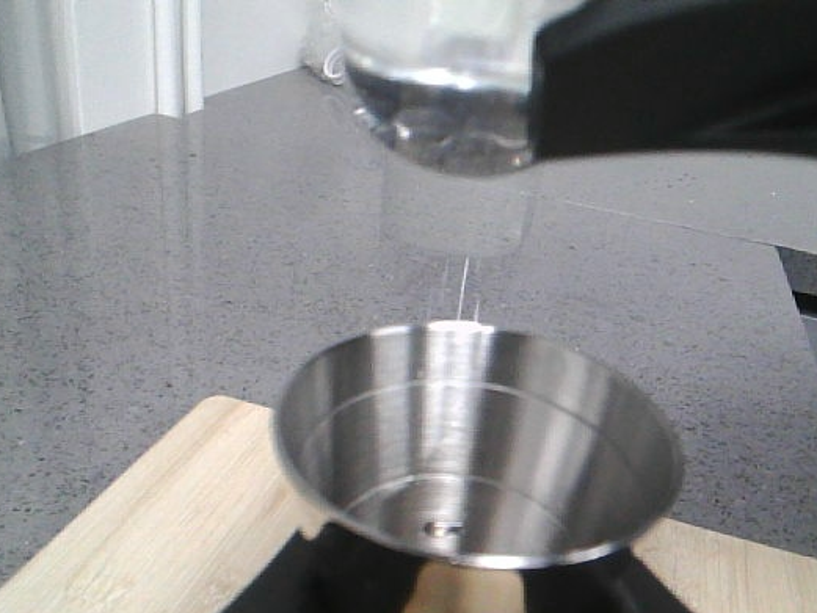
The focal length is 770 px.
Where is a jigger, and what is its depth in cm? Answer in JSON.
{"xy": [475, 461], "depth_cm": 12.0}
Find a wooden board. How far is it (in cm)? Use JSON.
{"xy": [193, 521], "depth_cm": 28.4}
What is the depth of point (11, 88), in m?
0.637
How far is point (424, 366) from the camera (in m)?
0.113
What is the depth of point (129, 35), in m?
0.736
